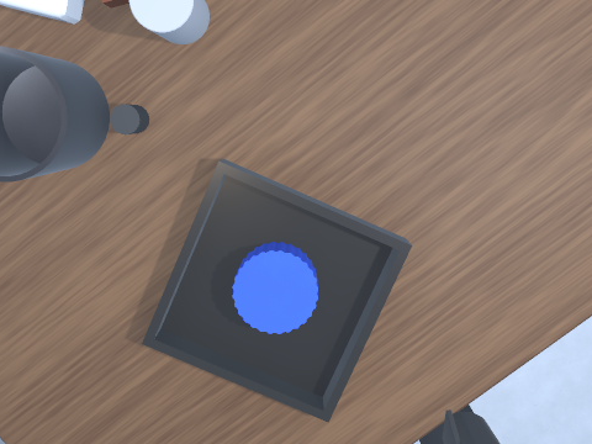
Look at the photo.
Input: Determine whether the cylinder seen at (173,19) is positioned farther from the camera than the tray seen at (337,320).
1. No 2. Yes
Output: 1.
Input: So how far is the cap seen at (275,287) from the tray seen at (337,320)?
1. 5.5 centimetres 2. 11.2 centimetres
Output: 1.
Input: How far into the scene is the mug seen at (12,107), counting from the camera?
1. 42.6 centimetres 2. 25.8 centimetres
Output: 1.
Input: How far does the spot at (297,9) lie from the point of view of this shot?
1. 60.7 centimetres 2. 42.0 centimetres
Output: 2.
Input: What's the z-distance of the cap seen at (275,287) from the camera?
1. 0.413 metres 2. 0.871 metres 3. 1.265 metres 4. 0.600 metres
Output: 1.
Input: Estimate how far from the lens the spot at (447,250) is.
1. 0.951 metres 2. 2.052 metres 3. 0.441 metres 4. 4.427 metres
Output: 3.
